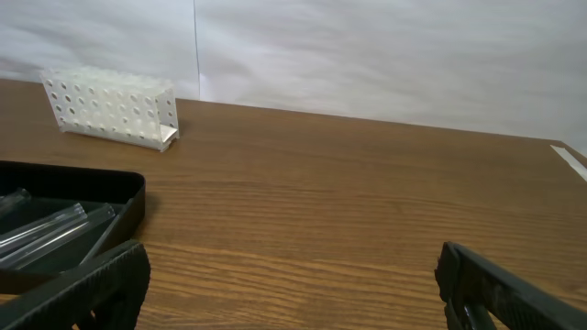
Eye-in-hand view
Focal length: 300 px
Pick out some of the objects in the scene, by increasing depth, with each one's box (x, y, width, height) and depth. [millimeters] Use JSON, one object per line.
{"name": "clear test tube", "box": [0, 204, 87, 52], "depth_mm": 290}
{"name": "black plastic tray", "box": [0, 161, 146, 133], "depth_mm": 337}
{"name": "white test tube rack", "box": [40, 67, 139, 84], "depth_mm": 444}

